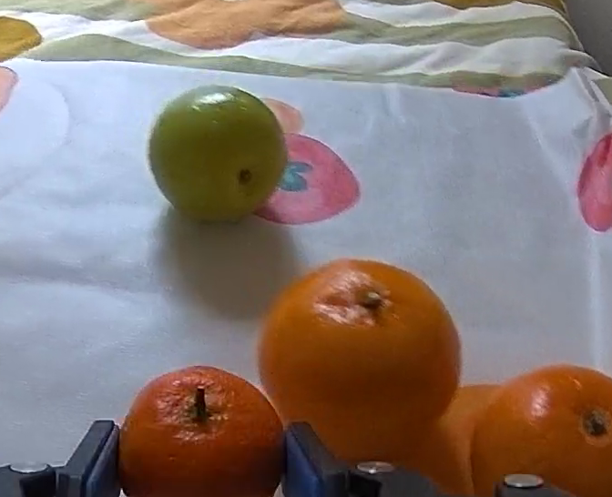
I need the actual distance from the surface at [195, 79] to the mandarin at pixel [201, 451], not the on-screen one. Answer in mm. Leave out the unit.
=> 272
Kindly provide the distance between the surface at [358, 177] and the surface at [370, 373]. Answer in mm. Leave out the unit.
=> 141
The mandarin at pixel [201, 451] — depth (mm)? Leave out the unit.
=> 117
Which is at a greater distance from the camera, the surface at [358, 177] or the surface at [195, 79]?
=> surface at [195, 79]
